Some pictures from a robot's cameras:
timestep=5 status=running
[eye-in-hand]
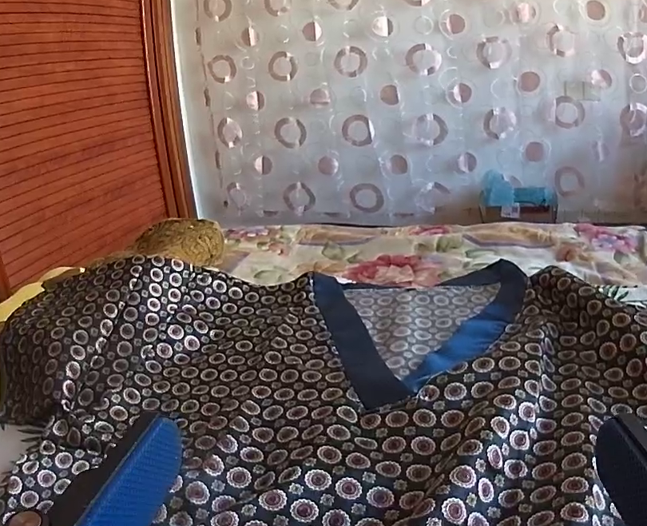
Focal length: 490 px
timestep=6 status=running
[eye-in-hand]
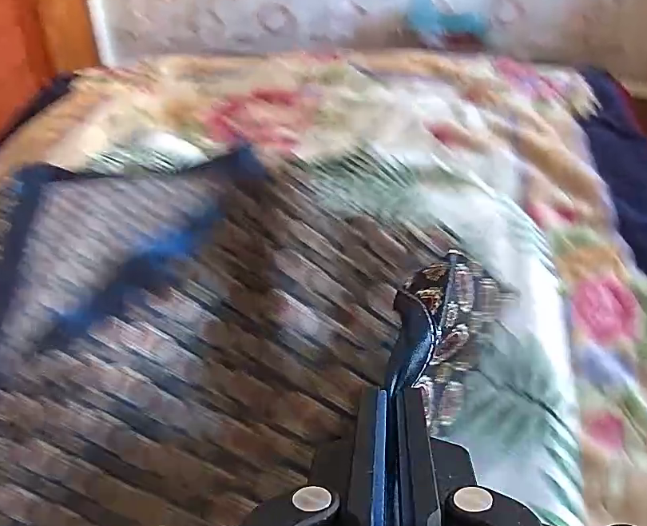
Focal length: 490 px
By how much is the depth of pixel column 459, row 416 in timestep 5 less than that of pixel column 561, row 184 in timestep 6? 0.49 m.
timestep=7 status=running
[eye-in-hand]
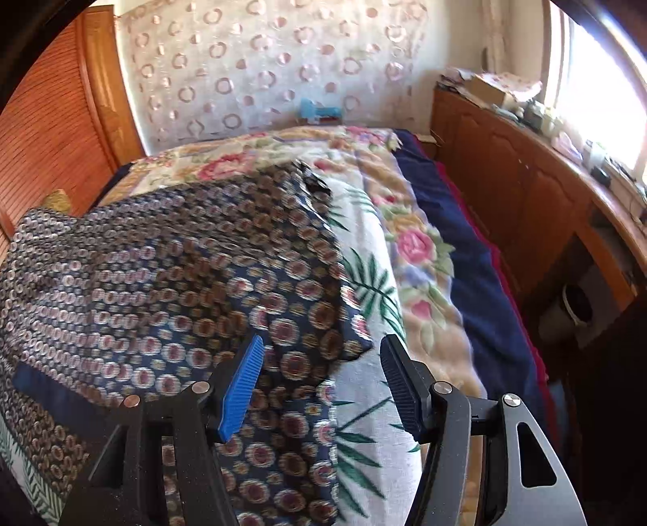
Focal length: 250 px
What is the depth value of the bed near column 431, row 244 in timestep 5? 1.42 m.
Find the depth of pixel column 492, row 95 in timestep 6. 1.05 m.
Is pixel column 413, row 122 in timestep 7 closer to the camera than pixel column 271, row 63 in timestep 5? Yep.
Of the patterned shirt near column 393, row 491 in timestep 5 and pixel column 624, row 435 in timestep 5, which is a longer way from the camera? The patterned shirt near column 393, row 491 in timestep 5.
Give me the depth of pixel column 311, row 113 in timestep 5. 2.23 m.
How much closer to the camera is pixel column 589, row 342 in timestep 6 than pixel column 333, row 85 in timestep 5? 1.62 m.
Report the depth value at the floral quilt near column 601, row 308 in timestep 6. 0.57 m.
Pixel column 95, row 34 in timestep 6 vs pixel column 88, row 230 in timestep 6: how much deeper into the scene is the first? 1.68 m.
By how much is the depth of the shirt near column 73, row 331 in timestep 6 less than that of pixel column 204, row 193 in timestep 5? 2.25 m.
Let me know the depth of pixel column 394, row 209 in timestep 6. 0.30 m.
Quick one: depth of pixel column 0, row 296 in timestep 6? 0.29 m.
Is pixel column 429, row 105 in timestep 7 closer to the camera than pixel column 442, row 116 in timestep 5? Yep.
